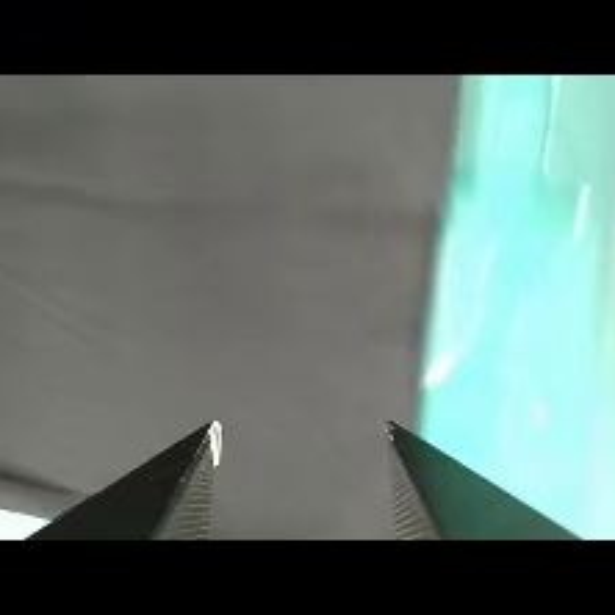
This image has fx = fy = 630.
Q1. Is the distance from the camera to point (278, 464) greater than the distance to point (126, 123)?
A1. yes

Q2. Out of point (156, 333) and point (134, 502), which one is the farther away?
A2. point (156, 333)

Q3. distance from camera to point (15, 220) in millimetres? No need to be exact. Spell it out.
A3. three hundred twenty-three millimetres

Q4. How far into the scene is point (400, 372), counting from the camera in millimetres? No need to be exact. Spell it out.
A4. three hundred twelve millimetres

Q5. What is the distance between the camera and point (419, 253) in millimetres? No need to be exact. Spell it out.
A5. two hundred ninety-one millimetres

